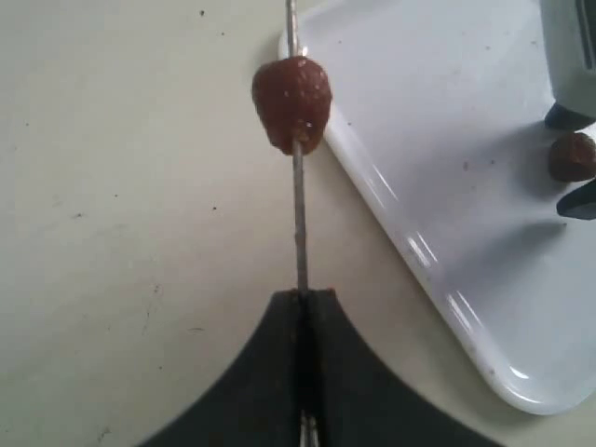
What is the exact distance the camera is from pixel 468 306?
9.60 inches

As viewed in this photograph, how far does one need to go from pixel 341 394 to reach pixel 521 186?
0.766ft

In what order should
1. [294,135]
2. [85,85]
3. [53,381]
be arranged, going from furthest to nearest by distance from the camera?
[85,85] → [53,381] → [294,135]

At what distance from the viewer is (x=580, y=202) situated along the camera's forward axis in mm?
231

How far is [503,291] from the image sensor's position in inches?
9.77

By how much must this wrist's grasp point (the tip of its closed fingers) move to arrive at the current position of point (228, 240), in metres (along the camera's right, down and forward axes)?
(-0.039, -0.011, 0.131)

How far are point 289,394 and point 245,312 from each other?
173 millimetres

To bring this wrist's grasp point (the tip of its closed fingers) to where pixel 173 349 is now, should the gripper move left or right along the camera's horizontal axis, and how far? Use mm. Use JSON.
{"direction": "left", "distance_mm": 64}

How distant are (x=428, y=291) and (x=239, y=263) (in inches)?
3.98

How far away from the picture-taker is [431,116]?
276 mm

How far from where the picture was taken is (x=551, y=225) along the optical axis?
0.260 m

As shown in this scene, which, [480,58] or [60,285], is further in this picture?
[480,58]

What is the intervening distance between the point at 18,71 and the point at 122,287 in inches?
5.69

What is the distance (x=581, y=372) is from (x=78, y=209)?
27.8 cm

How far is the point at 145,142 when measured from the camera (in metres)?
0.264

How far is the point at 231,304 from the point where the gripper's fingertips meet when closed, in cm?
12.9

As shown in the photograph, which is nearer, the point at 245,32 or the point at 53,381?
the point at 53,381

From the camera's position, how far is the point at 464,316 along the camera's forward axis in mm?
239

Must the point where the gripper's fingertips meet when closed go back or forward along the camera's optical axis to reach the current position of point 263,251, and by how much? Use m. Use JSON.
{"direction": "forward", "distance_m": 0.130}

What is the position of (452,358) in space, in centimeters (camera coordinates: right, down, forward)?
(8.1, 8.1, 23.9)

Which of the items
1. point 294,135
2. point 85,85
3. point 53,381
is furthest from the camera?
point 85,85

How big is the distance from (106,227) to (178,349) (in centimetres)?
7.6

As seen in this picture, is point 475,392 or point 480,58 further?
point 480,58

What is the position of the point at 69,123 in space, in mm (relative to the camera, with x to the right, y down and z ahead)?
(-130, -46, 265)

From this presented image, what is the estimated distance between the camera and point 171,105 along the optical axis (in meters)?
0.271

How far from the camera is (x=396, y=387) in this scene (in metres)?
0.073

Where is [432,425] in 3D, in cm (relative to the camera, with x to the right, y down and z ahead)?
(1.8, 3.0, 6.2)
